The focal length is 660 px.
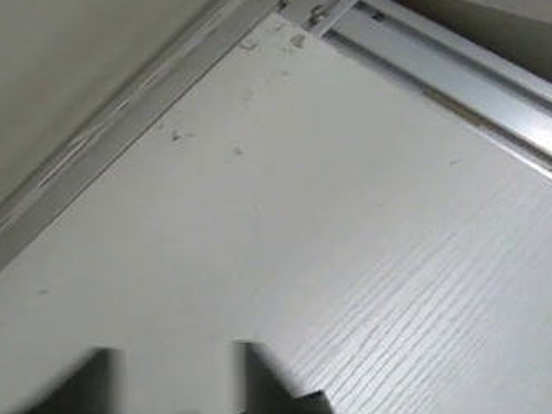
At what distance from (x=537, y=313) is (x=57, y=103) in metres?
0.32

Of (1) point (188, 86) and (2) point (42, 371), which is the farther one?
(1) point (188, 86)

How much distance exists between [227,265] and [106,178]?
109 millimetres

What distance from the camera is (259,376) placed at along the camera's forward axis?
120 mm

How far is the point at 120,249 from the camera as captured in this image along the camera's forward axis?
39.6cm

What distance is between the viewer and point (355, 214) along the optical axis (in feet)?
1.25

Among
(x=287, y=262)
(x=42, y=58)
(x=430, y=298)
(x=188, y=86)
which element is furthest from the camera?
(x=188, y=86)

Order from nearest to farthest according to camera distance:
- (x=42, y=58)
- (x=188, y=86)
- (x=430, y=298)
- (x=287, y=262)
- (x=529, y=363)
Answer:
1. (x=529, y=363)
2. (x=430, y=298)
3. (x=287, y=262)
4. (x=42, y=58)
5. (x=188, y=86)

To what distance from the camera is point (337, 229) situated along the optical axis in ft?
1.24

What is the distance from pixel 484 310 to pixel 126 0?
0.949ft

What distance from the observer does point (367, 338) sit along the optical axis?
13.54 inches

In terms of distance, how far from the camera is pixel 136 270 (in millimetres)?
387

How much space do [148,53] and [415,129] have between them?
0.20 meters

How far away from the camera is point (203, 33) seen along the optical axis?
47.4 centimetres

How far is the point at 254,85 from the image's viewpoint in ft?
1.43

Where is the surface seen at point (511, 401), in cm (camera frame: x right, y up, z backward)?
(11.2, -9.3, -31.9)

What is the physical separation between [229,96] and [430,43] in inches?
5.17

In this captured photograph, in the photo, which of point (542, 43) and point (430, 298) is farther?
point (542, 43)

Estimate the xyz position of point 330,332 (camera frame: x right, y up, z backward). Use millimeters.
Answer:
(29, -67, -349)

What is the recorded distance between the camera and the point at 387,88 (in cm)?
41.6

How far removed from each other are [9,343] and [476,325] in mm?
267

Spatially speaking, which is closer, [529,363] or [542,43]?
[529,363]

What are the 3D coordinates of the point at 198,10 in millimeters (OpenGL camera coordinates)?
(-57, 141, -486)
